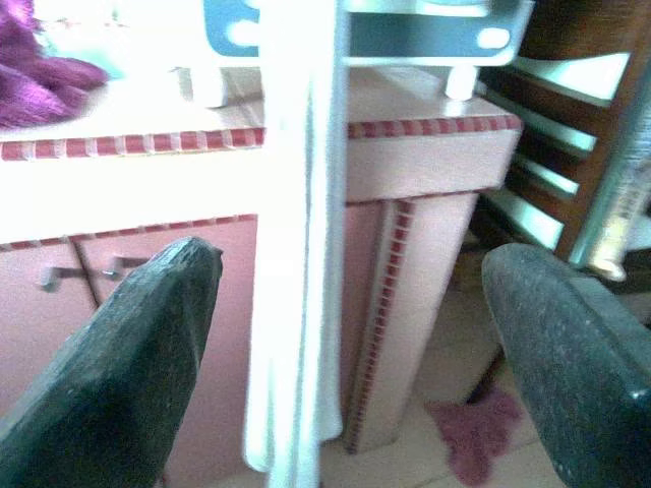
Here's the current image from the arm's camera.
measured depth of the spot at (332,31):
27.1 cm
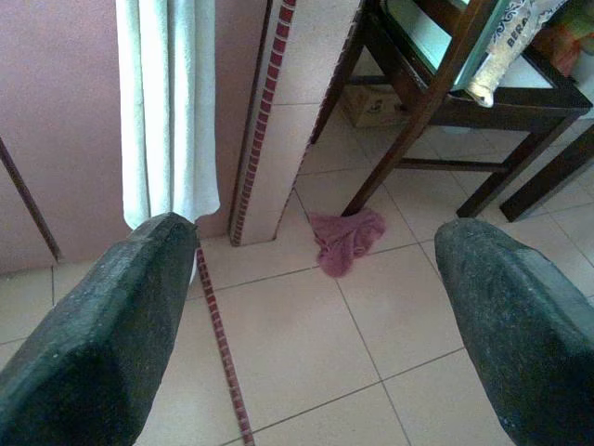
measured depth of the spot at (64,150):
51.5 cm
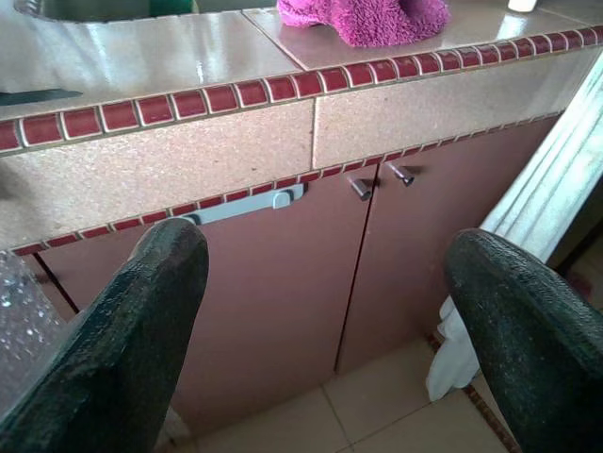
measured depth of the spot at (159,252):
8.0 cm
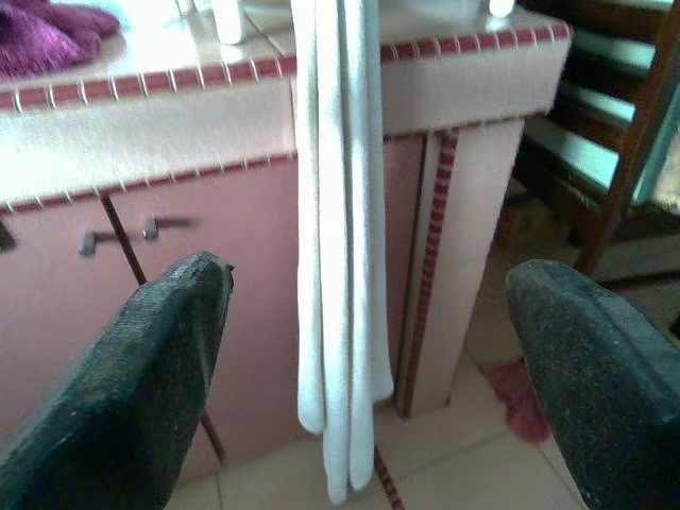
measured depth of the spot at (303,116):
32.6 cm
